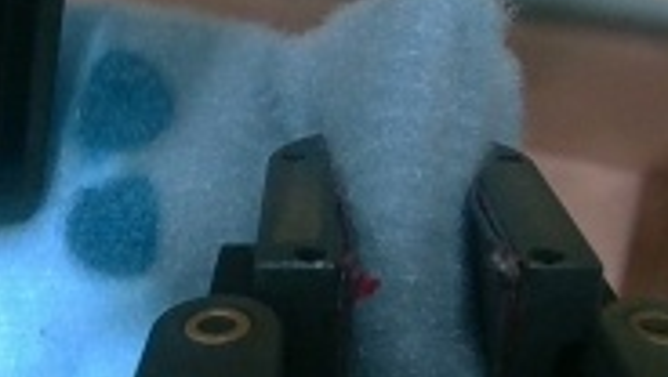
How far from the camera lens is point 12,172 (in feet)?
0.305

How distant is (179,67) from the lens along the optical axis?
0.330 feet

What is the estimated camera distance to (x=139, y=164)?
98 mm

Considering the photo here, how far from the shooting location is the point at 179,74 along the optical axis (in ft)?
0.329

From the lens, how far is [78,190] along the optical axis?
9.8cm

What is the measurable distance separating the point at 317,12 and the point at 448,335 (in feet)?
0.366

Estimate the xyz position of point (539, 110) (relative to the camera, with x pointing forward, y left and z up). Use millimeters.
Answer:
(193, -50, 19)

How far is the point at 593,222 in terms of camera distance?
0.212 metres

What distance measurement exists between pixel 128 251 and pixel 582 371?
55 mm

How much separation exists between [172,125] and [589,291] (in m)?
0.054

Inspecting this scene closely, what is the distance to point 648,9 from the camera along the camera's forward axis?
14.2 cm

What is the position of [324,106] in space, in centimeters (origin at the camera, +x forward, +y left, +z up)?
(9.8, 0.1, 1.0)

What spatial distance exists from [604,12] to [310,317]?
99 mm

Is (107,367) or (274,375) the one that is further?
(107,367)

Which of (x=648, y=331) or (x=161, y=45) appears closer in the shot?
(x=648, y=331)

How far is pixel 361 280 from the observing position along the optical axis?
8.5 cm

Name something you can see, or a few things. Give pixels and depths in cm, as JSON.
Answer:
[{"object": "blue fleece cloth", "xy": [422, 85], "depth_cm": 9.0}]

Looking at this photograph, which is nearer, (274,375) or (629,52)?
(274,375)
